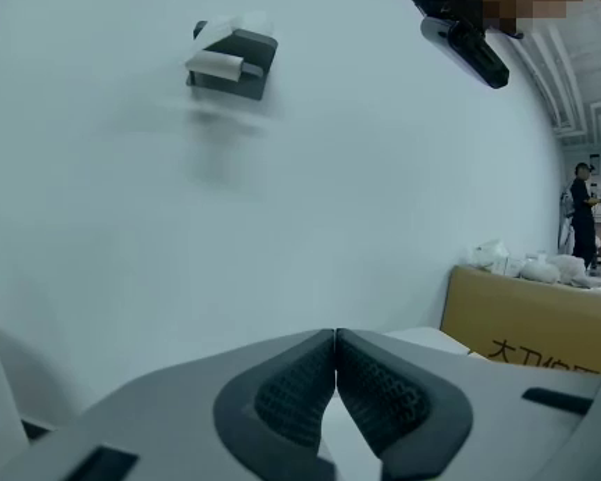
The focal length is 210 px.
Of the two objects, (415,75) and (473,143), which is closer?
(415,75)

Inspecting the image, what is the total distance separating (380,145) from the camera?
0.531 meters

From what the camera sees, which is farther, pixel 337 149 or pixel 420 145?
pixel 420 145

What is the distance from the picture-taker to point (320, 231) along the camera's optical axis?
0.514 meters

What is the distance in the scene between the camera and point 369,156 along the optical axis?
20.71 inches

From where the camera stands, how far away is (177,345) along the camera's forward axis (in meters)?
0.447

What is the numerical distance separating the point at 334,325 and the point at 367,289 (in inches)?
5.43

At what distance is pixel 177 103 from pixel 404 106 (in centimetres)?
63.5

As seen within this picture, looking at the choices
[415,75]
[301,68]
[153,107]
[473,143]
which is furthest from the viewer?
[473,143]

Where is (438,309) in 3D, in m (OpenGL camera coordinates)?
(0.514, -0.272, -0.672)

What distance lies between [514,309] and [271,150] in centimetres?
80.3

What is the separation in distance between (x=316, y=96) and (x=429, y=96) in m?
0.446

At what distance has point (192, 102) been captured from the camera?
40.4 centimetres

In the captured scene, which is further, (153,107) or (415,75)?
(415,75)

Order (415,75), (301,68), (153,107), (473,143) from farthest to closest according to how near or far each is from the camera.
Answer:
(473,143), (415,75), (301,68), (153,107)

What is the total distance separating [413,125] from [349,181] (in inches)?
12.50

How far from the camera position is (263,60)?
1.228ft

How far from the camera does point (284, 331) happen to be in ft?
1.687

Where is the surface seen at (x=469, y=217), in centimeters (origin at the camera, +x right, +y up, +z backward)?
(66.7, 8.6, -66.9)

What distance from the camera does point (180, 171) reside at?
41.9 centimetres

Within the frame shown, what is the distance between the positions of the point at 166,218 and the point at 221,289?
0.194 metres

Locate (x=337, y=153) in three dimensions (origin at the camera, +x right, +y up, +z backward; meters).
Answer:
(0.090, 0.223, -0.503)

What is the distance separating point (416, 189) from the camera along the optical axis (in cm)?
58.0
